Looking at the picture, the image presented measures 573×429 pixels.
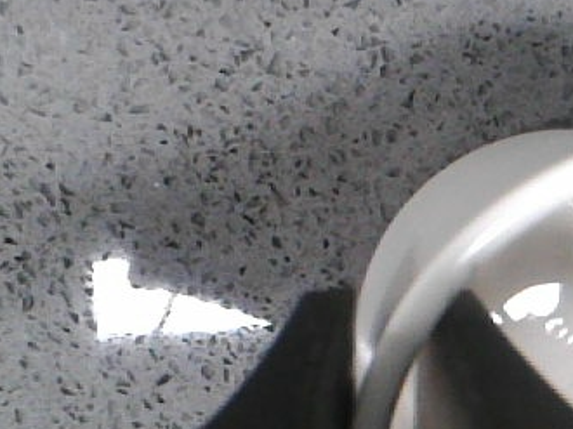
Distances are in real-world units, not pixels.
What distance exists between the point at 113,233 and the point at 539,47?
9.9 cm

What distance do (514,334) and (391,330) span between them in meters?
0.086

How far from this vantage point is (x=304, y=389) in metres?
0.090

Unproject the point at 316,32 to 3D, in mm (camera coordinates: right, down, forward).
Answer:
(6, -39, 178)

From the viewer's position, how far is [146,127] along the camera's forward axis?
0.183 metres

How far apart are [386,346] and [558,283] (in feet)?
0.290

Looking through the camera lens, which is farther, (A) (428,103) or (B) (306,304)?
(A) (428,103)

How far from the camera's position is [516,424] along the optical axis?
8.1 cm

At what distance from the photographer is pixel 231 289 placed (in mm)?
187

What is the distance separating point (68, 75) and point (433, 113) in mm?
77

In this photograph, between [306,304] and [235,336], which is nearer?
[306,304]

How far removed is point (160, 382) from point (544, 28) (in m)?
0.112

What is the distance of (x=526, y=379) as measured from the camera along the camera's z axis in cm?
9.0

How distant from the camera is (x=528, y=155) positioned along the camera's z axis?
17.3cm

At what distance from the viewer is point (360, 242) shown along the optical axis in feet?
0.602

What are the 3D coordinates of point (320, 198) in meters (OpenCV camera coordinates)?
(0.007, -0.003, 0.183)

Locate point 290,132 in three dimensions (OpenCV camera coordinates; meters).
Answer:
(0.001, -0.017, 0.182)

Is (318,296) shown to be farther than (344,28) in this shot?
No

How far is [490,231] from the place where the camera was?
101mm

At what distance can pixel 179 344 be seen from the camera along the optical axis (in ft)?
0.619

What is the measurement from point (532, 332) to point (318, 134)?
6.3 cm
